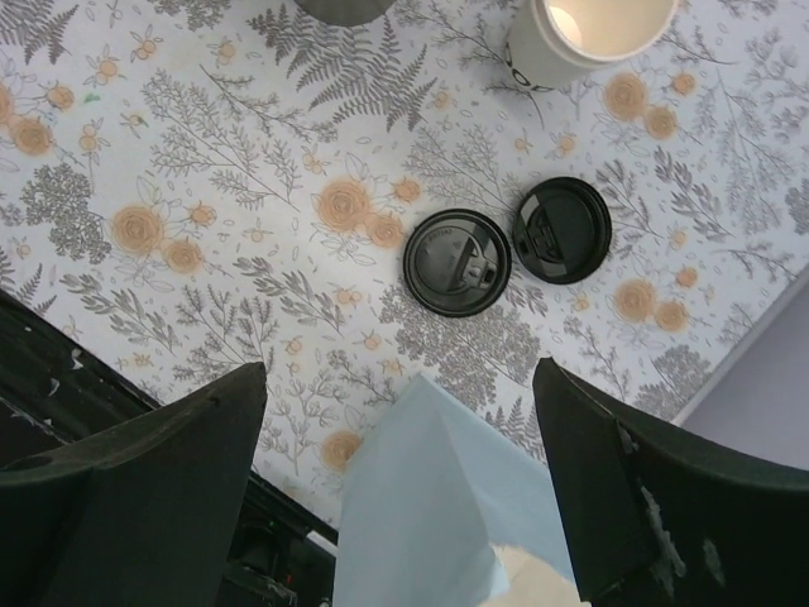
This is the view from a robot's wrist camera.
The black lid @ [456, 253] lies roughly 29.5 centimetres from the fingertips.
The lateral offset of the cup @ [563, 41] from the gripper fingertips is 9.7 centimetres right.
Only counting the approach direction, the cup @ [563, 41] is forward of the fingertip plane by 23.9 centimetres.
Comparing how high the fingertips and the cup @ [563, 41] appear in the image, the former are lower.
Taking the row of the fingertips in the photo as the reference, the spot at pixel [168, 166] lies above it.
